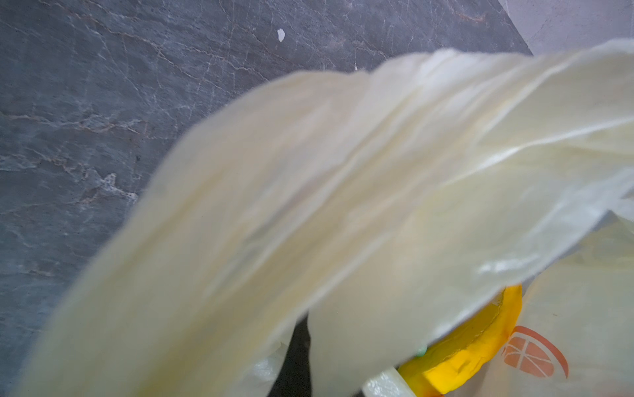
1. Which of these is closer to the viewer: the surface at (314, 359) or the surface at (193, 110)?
The surface at (314, 359)
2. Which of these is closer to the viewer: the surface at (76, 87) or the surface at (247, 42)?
The surface at (76, 87)
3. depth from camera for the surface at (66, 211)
11.2 centimetres
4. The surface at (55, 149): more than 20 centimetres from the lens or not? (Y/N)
N
